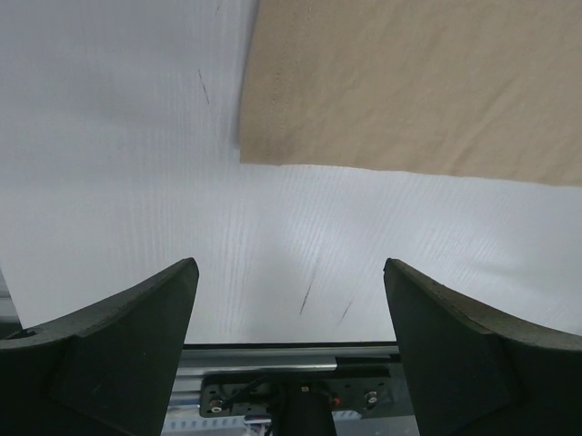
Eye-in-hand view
[request] Point <380, 322> or the cloth located at <409, 82>, which one's closer? Format: JSON
[reply] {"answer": "cloth located at <409, 82>"}
[request] Compute the depth of point <360, 349> in camera coordinates. Use millimetres. Format: JSON
[reply] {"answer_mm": 351}
[request] Is point <214, 389> nearer to the point the photo was taken from than point <461, 162>? Format: JSON
[reply] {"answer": false}
